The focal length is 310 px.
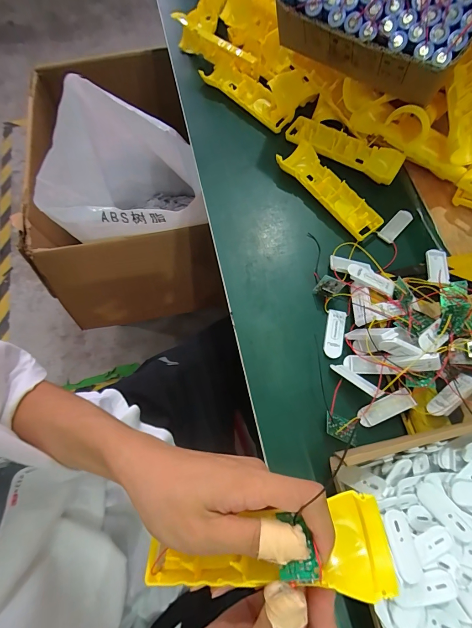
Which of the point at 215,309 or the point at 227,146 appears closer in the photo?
the point at 227,146

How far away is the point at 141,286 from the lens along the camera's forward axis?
2.506 feet

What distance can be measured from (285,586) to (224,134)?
0.520m

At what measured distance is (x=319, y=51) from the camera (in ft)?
1.273

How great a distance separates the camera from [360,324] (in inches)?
14.00

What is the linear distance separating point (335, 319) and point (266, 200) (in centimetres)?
19.2

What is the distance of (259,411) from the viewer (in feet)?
1.138

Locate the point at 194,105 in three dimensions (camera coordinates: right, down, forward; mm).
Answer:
(-66, -327, 491)

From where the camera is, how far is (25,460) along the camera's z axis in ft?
0.904

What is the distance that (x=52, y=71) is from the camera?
34.61 inches

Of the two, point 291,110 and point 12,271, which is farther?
point 12,271

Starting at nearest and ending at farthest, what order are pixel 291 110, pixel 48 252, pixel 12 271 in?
pixel 291 110 → pixel 48 252 → pixel 12 271

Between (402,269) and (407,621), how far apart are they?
332 mm

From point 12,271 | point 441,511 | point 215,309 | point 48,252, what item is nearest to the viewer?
point 441,511

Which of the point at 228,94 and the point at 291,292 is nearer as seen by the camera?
the point at 291,292

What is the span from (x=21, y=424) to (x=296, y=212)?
1.314 feet

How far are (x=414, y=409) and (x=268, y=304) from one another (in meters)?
0.192

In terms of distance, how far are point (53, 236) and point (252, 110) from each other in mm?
541

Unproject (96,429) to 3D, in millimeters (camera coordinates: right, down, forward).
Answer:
(-117, 97, 262)

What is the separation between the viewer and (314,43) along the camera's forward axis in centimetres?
37.7

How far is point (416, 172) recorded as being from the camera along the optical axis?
435mm

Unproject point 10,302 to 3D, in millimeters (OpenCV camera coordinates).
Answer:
(-886, -46, 1231)

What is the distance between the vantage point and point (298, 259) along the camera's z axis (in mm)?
405
